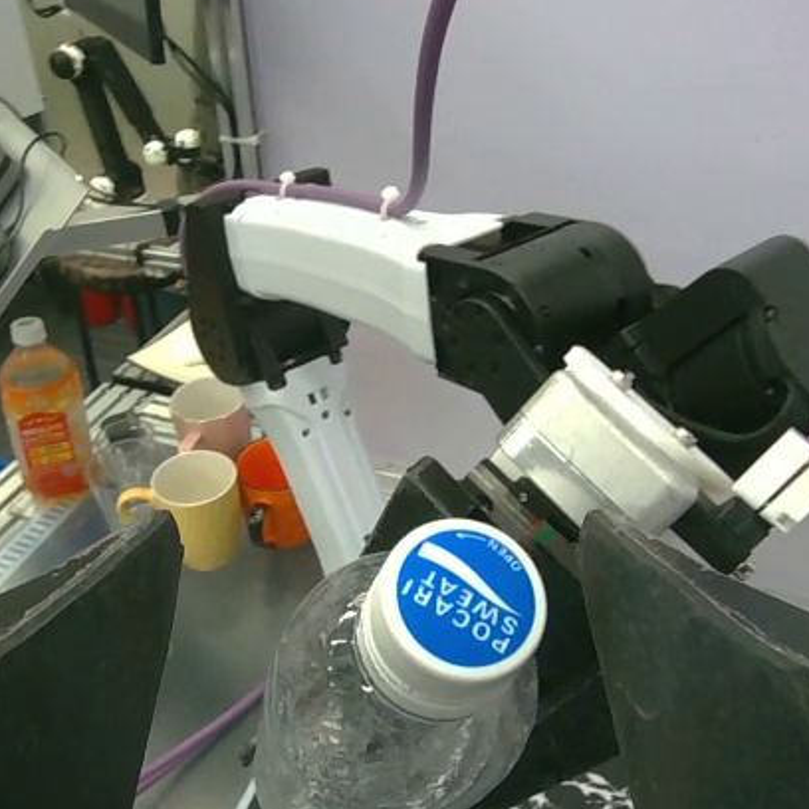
Prompt: I'd like to know the width of the white cap located at [457, 601]. Report lengths in centimetres. Round it. Reply in plain English.
Response: About 3 centimeters, judging by the image.

Prompt: Tell me the distance from the viewpoint to the white cap located at [457, 601]. Report lengths in centimetres. Round it. Reply in plain English.
Response: Close to 13 centimeters.

